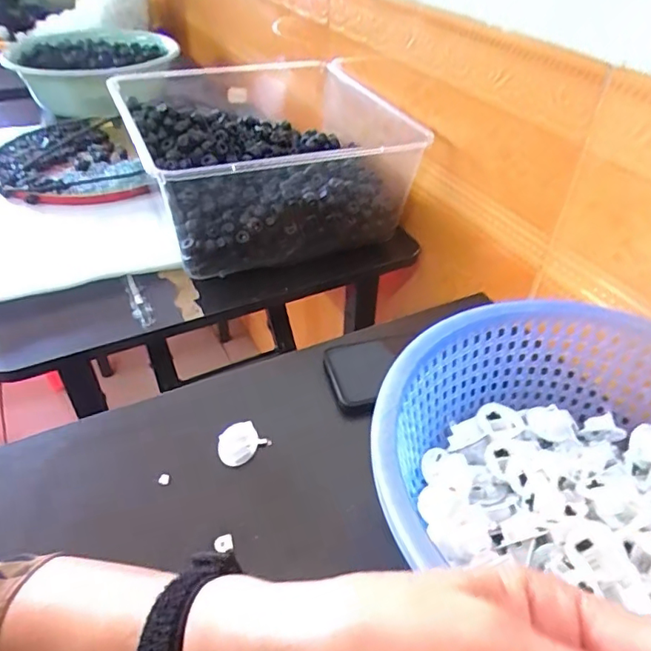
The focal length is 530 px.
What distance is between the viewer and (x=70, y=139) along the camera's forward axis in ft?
2.599

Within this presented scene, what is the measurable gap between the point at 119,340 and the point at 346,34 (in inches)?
19.70

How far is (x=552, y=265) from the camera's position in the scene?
503 mm

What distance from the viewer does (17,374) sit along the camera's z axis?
0.497 metres

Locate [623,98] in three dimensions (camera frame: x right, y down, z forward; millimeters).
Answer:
(221, -169, 397)

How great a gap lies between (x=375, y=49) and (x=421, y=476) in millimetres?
535

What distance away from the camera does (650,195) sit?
1.336ft

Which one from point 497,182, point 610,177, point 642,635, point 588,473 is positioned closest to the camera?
point 642,635

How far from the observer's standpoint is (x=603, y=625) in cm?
15.4

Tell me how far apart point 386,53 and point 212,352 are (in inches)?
17.37

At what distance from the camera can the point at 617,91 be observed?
40.0 cm

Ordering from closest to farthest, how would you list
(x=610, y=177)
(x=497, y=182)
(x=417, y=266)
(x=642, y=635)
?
(x=642, y=635)
(x=610, y=177)
(x=497, y=182)
(x=417, y=266)

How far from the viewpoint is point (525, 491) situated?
1.196ft

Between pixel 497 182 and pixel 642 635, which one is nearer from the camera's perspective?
pixel 642 635

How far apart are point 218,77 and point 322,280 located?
33.5 centimetres

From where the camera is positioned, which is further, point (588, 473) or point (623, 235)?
point (623, 235)

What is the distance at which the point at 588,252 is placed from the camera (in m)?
0.470

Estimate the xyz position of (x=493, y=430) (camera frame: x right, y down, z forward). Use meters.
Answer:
(0.129, 0.081, 0.409)

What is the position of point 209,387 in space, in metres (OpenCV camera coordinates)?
(-0.099, 0.053, 0.456)

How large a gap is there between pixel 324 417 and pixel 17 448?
244mm

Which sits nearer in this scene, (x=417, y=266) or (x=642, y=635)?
(x=642, y=635)

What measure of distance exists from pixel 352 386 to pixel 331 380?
0.020 meters

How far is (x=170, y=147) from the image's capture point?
0.599 meters
